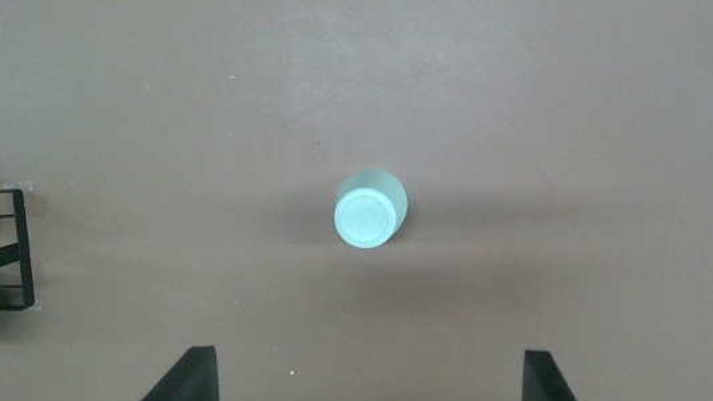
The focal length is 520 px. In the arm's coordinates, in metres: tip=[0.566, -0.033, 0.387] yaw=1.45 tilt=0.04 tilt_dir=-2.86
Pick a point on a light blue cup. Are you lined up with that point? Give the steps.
Light blue cup: pixel (372, 197)
Where the gripper would land: (401, 208)
Error right in the image ≈ -0.024 m
Error up in the image ≈ 0.014 m
Image right, in the arm's axes = (cos(yaw), sin(yaw)) = (cos(1.45), sin(1.45)) = (0.121, 0.993)
Image up, in the arm's axes = (-sin(yaw), cos(yaw)) = (-0.993, 0.121)
Move = error right * image right + error up * image up = -0.024 * (0.121, 0.993) + 0.014 * (-0.993, 0.121) = (-0.017, -0.022) m
New position = tip + move = (0.566, -0.033) + (-0.017, -0.022) = (0.549, -0.055) m
Length of the move = sqrt((-0.017)^2 + (-0.022)^2) = 0.028 m
Lined up (within 0.02 m)? 0.028 >= 0.02, so no
